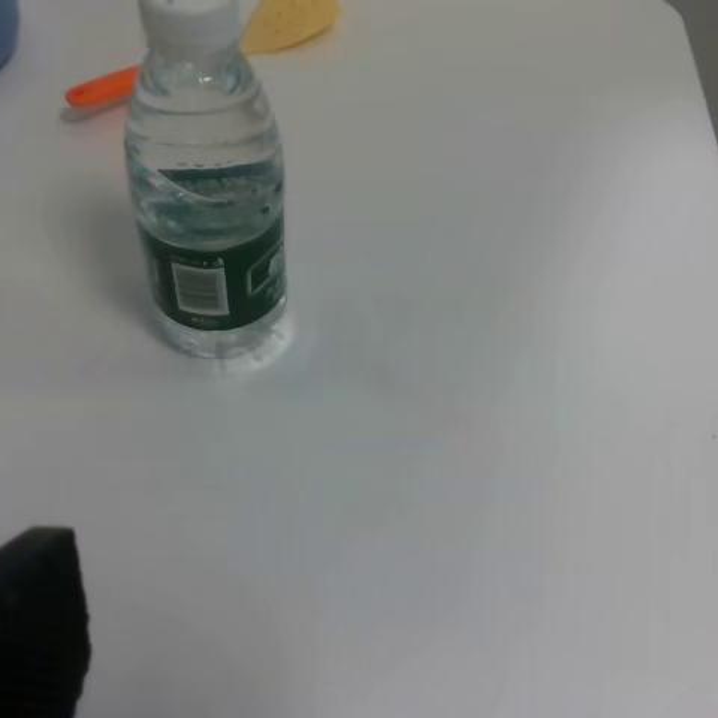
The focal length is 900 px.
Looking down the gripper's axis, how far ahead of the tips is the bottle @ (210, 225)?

24.3 centimetres

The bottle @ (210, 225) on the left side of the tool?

yes

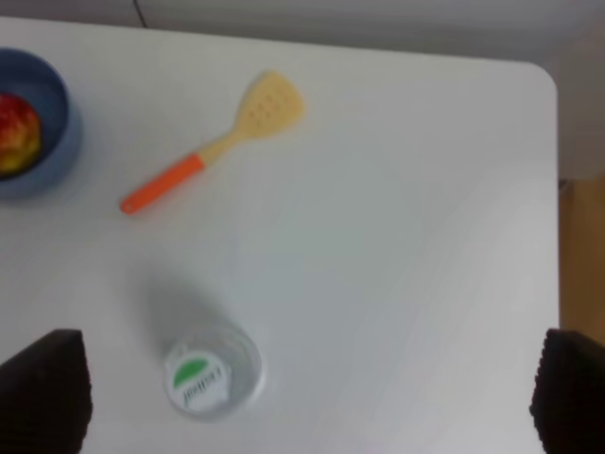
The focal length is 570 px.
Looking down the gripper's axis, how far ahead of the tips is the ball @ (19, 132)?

34.9 centimetres

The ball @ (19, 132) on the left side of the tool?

yes

